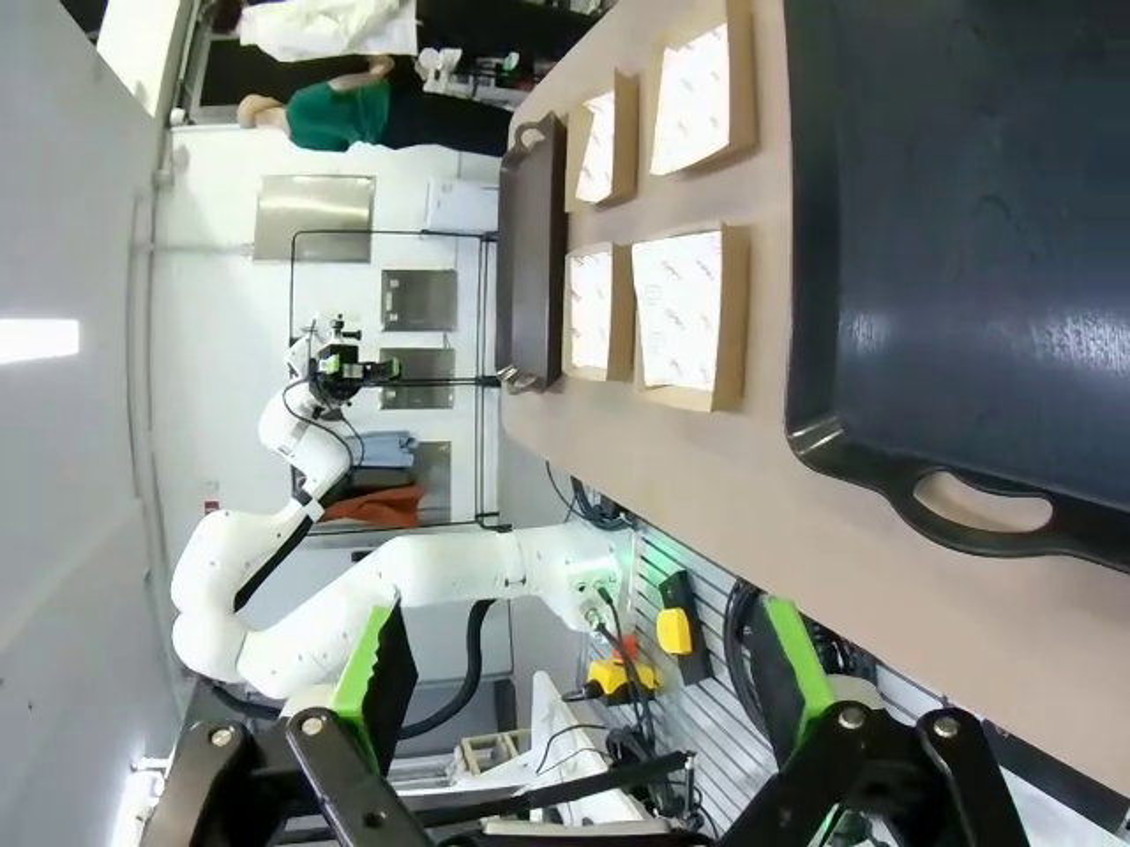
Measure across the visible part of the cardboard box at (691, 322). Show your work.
Actual span ≈ 14.5 cm
Opposite edges: (691, 232), (691, 410)
Span in the image = 410 - 232 = 178 px
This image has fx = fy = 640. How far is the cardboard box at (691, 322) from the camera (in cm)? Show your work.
Distance from the camera = focal length · actual span / span in the image = 640 · 14.5 / 178 = 52.1 cm
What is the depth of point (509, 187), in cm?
103.2
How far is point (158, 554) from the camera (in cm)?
346.1
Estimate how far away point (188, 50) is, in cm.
301.8
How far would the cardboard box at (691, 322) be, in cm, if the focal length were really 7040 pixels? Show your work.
Distance from the camera = focal length · actual span / span in the image = 7040 · 14.5 / 178 = 573.5 cm
